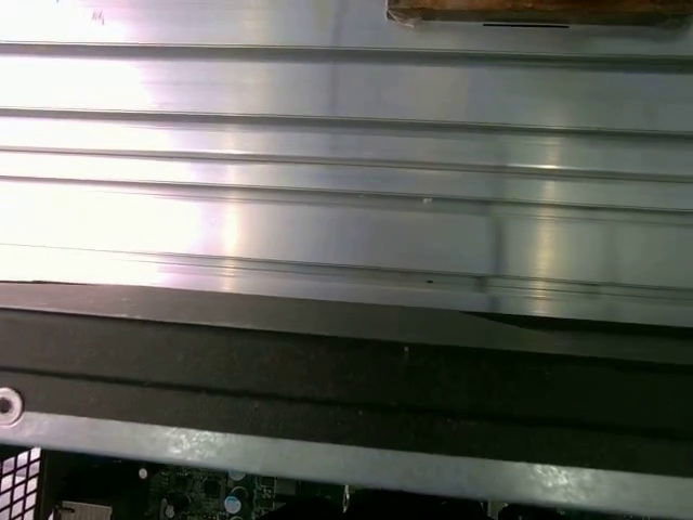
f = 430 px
[request] Estimate how far the spot at [185, 248] lies from the spot at [54, 407] in the physical scene. Measure in centimetres. A rough figure will do. Just the number.
[reply] 20
[request] Between the spot at [388, 132] and the spot at [219, 80], what's the distance, in centimetres? A rough figure will do. Just the number.
[reply] 10
[request] The spot at [567, 222] from the spot at [318, 68], distance, in centimetres? A rough figure will do. Just the number.
[reply] 16
[request] Which sits closer to the camera, the spot at [54, 407] or the spot at [219, 80], in this frame?
[reply] spot at [54, 407]
[request] how far away is the spot at [514, 482] from the camera in this shot
Measure in centimetres. A rough figure will do. Just the number.
[reply] 5
[request] Please verify whether the lens is less than 34 cm from the spot at [318, 68].
[reply] yep
[request] From this vantage point, how far off is the spot at [567, 222], in centimetres? A rough figure will do. Just the number.
[reply] 23
[request] From where this photo was taken, how far away is the spot at [185, 248], in centimetres? A rough figure will do. Just the number.
[reply] 25
